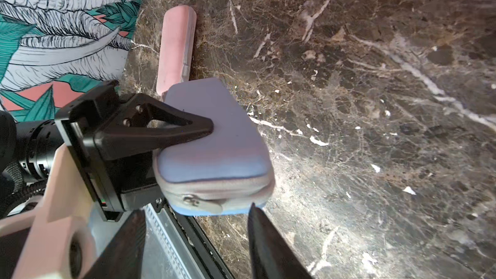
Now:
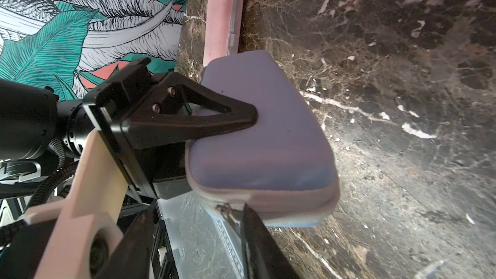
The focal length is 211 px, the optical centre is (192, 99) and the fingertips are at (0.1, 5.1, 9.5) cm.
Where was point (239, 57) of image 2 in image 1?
[197, 82]
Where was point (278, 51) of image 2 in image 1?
[223, 82]
